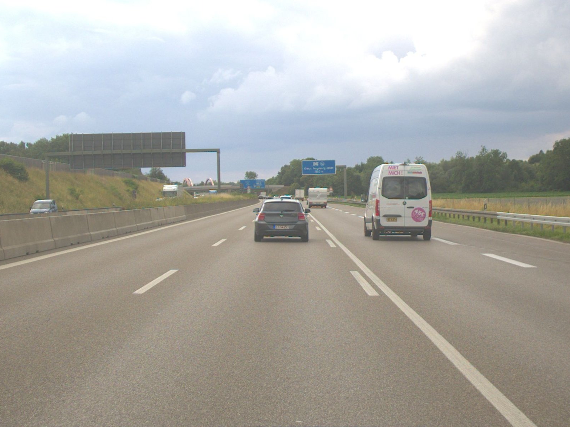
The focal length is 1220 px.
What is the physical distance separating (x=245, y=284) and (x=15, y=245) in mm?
9185

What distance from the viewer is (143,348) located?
12.5 meters

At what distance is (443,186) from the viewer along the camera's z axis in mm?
40324

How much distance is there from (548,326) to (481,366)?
3.92 metres

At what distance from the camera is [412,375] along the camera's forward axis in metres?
10.8

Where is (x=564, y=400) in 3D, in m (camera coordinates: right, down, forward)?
(2.19, 1.46, 9.53)

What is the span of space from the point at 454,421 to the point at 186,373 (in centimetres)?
300

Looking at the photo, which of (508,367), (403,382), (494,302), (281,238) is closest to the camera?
(403,382)

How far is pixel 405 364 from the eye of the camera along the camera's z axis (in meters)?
11.4

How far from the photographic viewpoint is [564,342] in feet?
44.0

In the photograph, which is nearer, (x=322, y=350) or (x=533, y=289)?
(x=322, y=350)

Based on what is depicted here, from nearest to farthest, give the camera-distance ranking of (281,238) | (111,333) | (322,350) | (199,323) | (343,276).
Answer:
(322,350) → (111,333) → (199,323) → (343,276) → (281,238)

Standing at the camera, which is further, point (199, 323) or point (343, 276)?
point (343, 276)

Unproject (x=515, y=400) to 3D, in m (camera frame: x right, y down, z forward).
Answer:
(1.77, 1.43, 9.39)

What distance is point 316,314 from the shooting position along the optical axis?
1615cm

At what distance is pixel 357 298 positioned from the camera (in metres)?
18.9

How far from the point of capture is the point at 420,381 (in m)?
10.3

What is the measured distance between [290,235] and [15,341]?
81.9 ft

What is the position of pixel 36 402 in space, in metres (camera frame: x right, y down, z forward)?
(-1.87, 1.42, 9.24)

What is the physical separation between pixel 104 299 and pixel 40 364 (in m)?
6.97

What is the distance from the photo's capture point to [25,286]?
21.0 metres

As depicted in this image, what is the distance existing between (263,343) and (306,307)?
441 cm

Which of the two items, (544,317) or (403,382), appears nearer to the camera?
(403,382)
